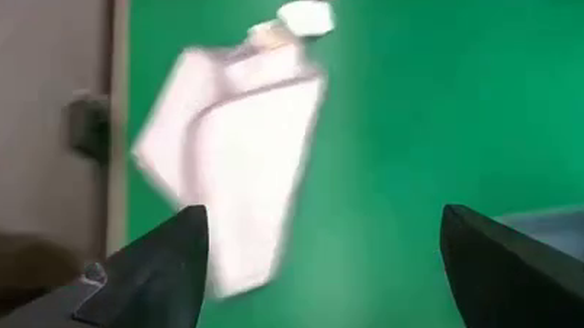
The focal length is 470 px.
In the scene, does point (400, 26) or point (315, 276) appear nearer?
point (315, 276)

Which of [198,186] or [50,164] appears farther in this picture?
[50,164]

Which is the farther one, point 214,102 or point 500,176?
point 214,102

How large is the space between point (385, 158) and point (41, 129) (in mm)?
1366

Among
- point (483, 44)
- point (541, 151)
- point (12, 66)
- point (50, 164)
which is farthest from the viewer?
point (12, 66)

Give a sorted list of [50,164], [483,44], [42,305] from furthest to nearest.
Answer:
1. [50,164]
2. [483,44]
3. [42,305]

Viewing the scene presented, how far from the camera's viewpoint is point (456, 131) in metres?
0.43

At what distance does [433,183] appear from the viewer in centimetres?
42.3

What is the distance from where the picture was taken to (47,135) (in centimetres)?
147.0

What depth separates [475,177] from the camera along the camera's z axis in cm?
41.8

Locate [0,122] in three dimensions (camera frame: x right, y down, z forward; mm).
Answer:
(-947, -135, 1521)

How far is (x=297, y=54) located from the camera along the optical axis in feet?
1.54

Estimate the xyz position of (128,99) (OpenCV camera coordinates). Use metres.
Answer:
(-0.175, -0.070, 0.504)

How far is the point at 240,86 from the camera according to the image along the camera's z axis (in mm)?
459

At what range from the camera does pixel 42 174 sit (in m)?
1.43

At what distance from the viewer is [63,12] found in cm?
161.2

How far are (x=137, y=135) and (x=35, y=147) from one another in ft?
3.83

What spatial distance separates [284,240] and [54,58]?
4.702 ft

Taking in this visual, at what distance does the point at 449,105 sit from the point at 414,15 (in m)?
0.10

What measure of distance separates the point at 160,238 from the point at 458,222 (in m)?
0.06

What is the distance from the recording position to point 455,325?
38.7 centimetres

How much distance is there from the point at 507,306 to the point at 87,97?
1.505 feet

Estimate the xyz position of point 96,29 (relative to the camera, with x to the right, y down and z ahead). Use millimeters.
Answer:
(-652, -449, 1558)
